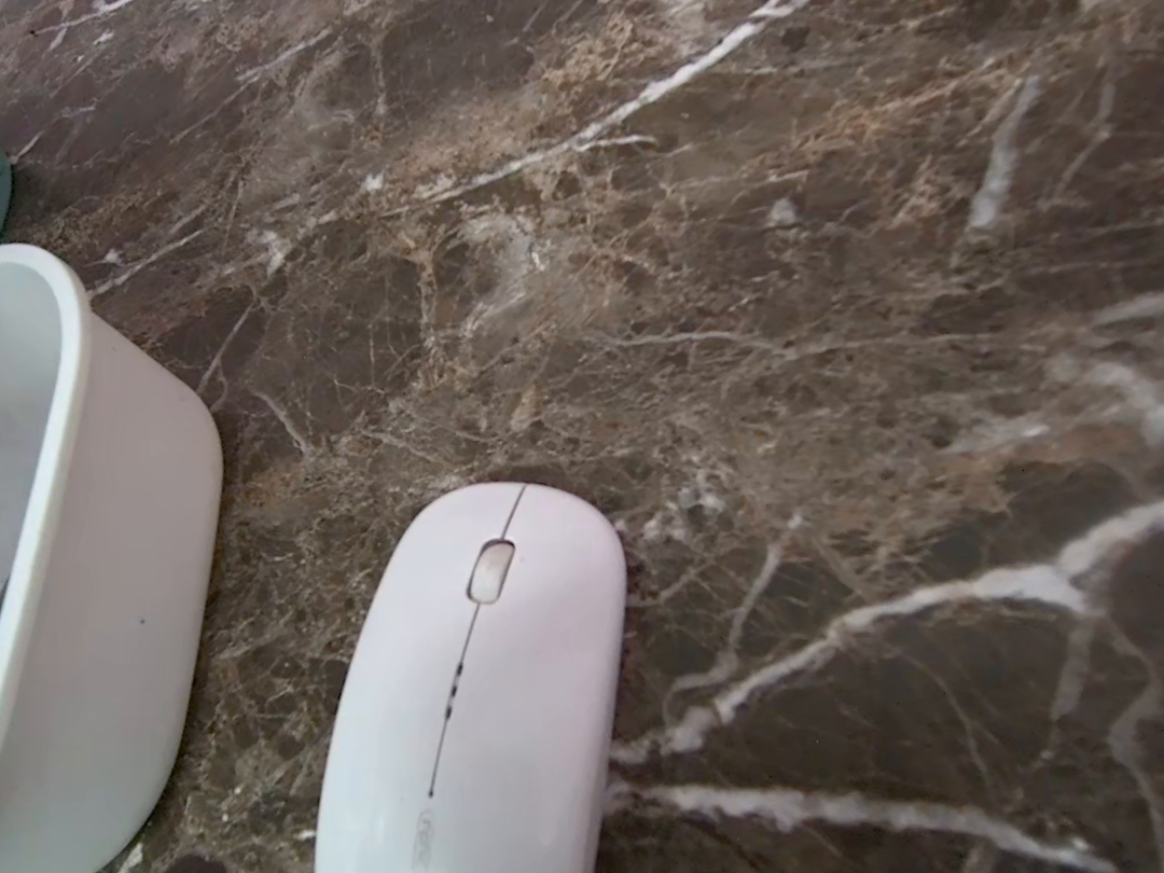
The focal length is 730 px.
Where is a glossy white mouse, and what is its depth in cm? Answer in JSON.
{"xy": [474, 722], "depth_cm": 14.4}
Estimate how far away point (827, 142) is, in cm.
19.3
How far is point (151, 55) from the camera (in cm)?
34.0
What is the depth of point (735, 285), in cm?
18.9
